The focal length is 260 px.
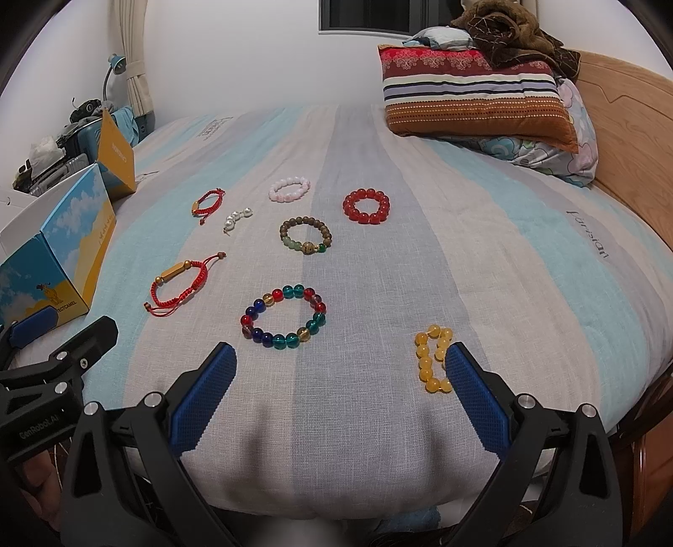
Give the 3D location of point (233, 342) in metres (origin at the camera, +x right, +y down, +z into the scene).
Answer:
(-0.085, 0.053, 0.181)

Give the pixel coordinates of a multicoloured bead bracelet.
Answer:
[284, 312]

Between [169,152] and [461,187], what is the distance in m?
0.94

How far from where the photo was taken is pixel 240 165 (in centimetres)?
50.1

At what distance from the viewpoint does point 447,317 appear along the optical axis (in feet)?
0.67

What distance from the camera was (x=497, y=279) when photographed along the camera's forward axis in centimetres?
23.8

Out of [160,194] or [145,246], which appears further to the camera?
[160,194]

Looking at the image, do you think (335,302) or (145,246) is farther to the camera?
(145,246)

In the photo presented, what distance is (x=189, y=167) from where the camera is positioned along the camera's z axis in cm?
53.0

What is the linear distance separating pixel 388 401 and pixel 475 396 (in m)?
0.09

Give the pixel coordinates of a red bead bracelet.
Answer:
(366,205)

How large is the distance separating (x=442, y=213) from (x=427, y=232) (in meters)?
0.06

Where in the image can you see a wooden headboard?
(631, 139)

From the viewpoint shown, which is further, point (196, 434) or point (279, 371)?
point (279, 371)

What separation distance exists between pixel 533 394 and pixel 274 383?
0.643 ft

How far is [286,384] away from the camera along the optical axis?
161 mm

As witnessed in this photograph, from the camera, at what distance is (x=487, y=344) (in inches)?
7.22

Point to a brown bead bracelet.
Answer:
[306, 237]

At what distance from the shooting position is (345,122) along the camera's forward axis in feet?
2.71

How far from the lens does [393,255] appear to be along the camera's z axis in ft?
0.86

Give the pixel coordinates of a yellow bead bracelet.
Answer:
[427,362]

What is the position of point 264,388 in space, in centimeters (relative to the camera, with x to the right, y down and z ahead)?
(-5.4, 7.7, 15.7)
